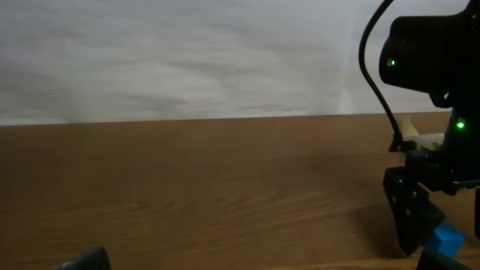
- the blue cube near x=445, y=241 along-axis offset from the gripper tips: 0.185 m
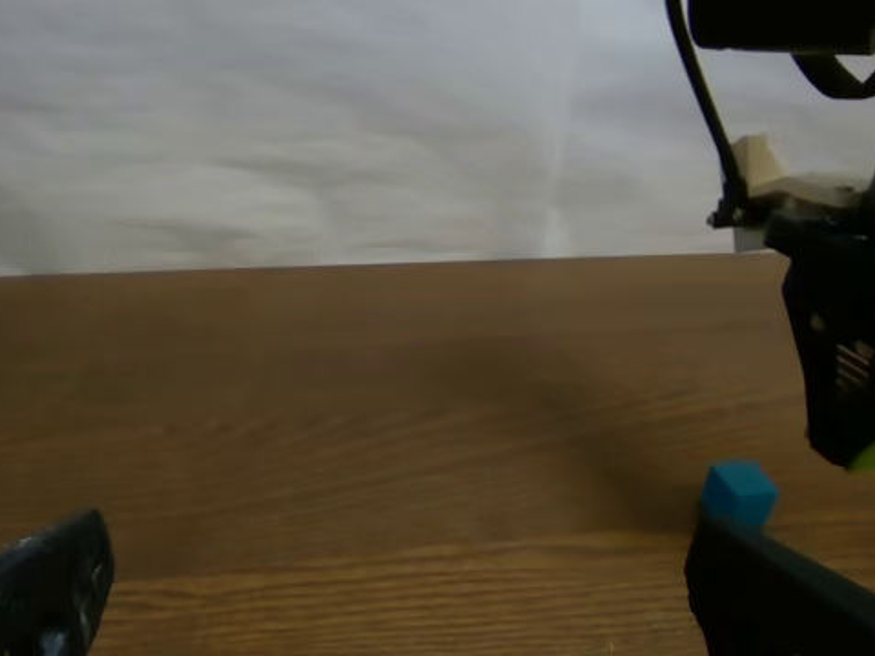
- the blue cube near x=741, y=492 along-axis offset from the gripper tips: 0.186 m
